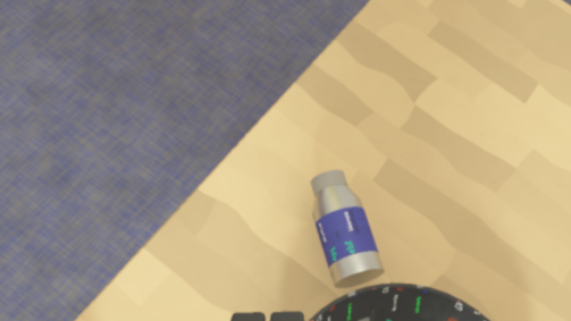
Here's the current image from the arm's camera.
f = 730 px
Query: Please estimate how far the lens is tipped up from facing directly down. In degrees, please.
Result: 28°
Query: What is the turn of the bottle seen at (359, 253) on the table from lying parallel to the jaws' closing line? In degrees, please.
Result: 74°
